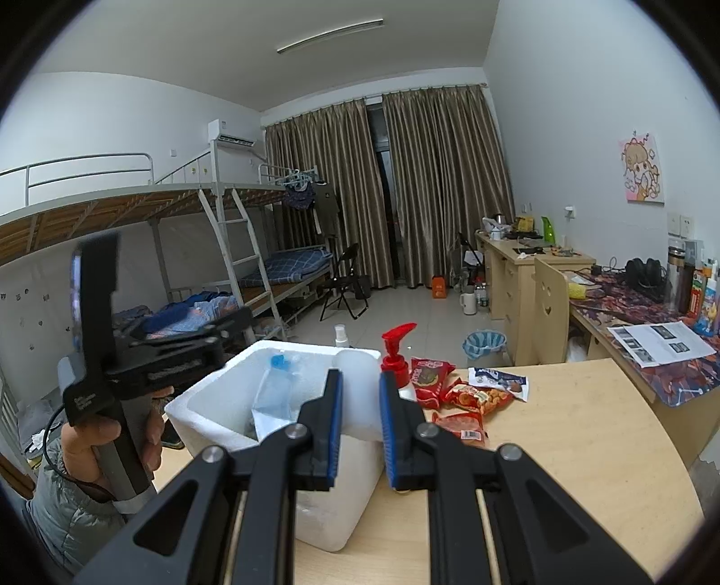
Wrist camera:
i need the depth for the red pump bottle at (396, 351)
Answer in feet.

0.8

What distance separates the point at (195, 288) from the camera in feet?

7.0

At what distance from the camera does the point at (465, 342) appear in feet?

5.2

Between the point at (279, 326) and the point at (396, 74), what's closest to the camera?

point at (279, 326)

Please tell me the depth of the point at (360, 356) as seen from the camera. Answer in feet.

0.4

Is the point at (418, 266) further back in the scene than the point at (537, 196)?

yes

